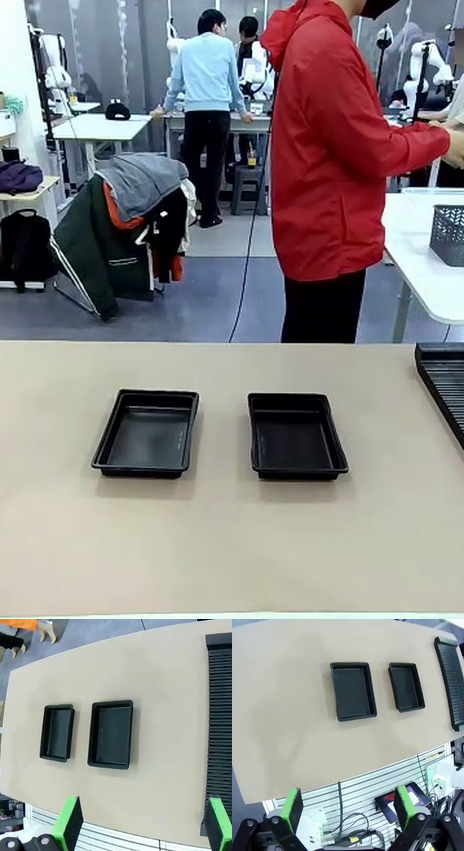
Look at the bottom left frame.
<question>in the picture how much farther away the point at (11, 631) is than the point at (50, 633)
Measure in cm.</question>
<answer>46.1 cm.</answer>
<question>in the picture how much farther away the point at (52, 686) is than the point at (201, 702)
Measure in cm.</question>
<answer>30.6 cm.</answer>
<question>in the picture how much farther away the point at (6, 705) is than the point at (135, 804)
Measure in cm.</question>
<answer>41.4 cm.</answer>
